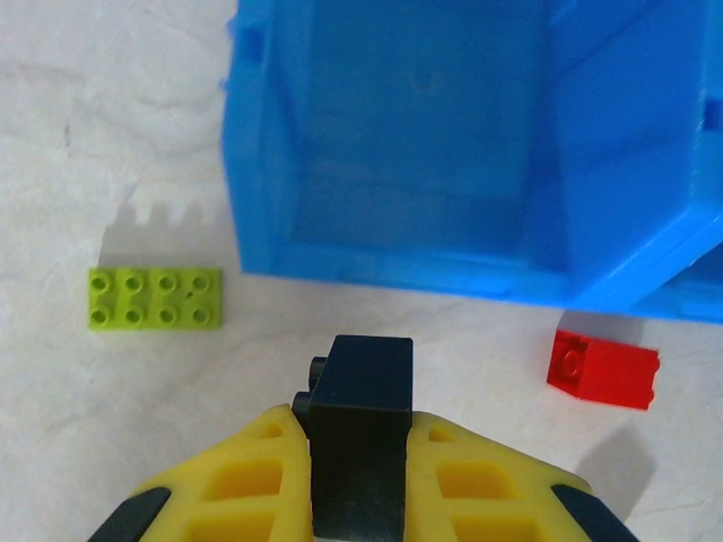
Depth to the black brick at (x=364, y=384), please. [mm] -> 88 millimetres.
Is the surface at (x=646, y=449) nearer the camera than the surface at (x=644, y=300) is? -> No.
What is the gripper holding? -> It is holding a black toy brick.
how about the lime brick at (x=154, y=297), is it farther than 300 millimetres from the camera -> No.
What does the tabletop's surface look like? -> It is pale with a faint marble-like veining.
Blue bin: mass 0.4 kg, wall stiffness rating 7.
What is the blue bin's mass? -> The blue bin's mass is 0.4 kg.
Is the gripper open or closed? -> The gripper is closed around an object.
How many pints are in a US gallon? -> Eight pints
